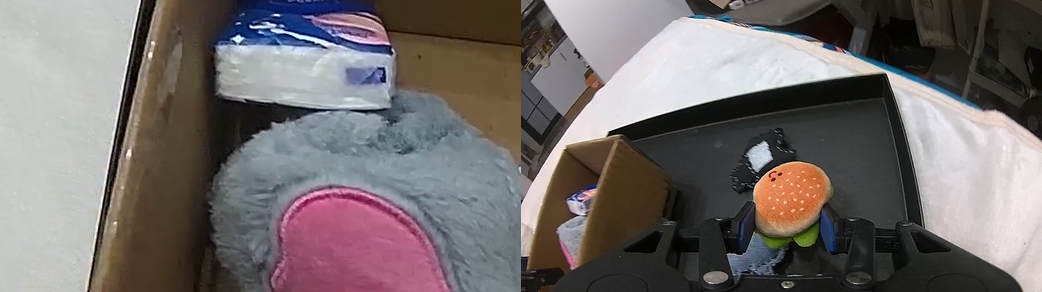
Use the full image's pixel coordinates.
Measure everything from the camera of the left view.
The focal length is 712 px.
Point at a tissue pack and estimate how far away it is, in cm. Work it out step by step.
Location: (308, 56)
Opposite edges: (215, 51), (394, 56)
Size in pixels = √((394 − 215)² + (56 − 51)²) = 179 px
Actual size ≈ 5.1 cm
Distance from the camera = focal length × actual size / size in pixels = 712 × 5.1 / 179 = 20.3 cm
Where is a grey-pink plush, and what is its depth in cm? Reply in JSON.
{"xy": [369, 239], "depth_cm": 16.5}
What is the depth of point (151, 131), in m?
0.161
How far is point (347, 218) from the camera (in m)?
0.166
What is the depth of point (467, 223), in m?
0.160
